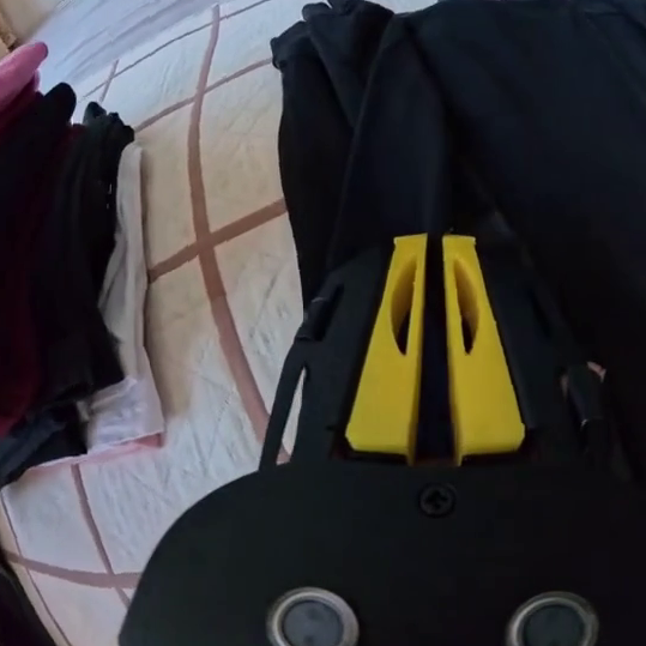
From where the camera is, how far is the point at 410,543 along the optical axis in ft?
0.159

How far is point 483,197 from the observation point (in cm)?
18.4

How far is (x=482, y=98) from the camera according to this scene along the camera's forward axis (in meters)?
0.194

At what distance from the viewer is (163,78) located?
35.6 cm

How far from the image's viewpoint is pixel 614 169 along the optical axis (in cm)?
15.8

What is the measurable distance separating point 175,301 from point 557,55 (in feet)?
1.269

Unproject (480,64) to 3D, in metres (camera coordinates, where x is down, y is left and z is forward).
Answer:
(-0.211, -0.119, 0.198)

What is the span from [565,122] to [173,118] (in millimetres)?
390

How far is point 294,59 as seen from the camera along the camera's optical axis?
25.6 centimetres

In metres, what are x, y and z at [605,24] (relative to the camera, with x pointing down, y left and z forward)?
(-0.327, -0.298, 0.175)

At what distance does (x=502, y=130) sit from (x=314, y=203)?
0.147m

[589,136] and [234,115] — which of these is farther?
[234,115]

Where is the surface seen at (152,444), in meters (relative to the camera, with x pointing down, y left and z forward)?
(0.086, 0.120, 0.221)

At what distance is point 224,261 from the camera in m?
0.241

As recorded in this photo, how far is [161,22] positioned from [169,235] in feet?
1.780

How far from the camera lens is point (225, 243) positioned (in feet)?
0.805

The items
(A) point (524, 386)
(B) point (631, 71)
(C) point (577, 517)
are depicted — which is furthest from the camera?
(B) point (631, 71)

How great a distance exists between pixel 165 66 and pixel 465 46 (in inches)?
16.03

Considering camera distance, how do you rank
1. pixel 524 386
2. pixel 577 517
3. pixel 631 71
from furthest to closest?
pixel 631 71 → pixel 524 386 → pixel 577 517

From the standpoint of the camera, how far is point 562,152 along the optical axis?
172 millimetres

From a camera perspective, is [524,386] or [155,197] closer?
[524,386]

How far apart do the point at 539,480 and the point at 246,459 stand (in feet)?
0.603

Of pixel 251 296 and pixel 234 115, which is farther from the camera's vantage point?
pixel 234 115
